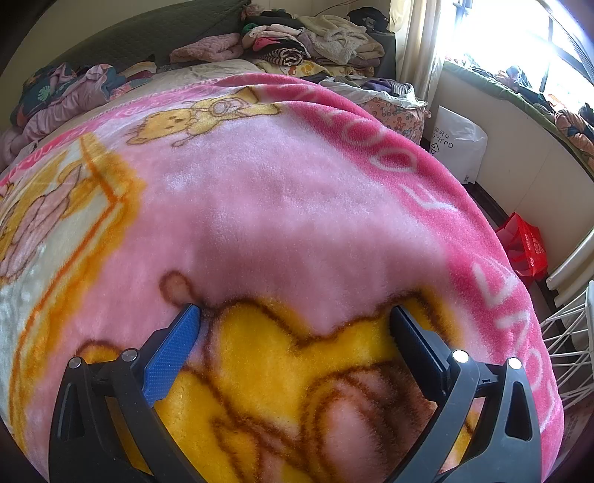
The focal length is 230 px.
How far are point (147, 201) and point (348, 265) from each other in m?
0.137

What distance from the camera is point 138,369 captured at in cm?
5.5

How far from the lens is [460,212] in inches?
5.56

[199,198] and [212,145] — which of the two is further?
[212,145]

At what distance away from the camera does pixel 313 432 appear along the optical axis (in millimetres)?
63

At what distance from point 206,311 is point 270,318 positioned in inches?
1.17

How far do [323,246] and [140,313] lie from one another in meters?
0.096

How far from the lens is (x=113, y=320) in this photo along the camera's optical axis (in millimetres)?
81

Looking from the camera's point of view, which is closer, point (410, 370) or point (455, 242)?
point (410, 370)

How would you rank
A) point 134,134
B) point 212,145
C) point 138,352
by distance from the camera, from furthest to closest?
point 134,134 > point 212,145 > point 138,352

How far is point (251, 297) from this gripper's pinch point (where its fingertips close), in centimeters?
4.0

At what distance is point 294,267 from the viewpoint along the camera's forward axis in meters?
0.105

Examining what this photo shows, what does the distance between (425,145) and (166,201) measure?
139.6cm

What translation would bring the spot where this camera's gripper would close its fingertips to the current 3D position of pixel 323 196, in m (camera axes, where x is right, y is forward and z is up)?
(0.016, 0.004, 0.064)

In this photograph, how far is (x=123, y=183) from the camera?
148mm

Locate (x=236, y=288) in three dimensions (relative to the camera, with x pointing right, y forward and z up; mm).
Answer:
(-27, 100, -20)

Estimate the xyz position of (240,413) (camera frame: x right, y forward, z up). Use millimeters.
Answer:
(-21, 67, -64)

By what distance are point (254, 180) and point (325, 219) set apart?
5.8cm

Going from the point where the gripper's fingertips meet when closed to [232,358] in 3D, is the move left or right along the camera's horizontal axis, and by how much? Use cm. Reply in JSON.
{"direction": "left", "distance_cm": 2.7}

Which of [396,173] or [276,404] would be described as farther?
[396,173]

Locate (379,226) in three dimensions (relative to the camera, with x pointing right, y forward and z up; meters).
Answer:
(0.046, 0.118, 0.009)

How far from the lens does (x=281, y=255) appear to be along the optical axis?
0.109m

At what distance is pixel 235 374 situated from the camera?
7.7cm

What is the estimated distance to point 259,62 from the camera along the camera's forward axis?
97.6 centimetres

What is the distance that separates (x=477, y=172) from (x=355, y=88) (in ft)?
2.723

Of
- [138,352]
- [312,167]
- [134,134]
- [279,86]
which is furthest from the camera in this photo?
[279,86]

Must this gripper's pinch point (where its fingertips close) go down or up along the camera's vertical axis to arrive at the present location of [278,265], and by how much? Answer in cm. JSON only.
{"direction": "up", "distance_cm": 2.7}
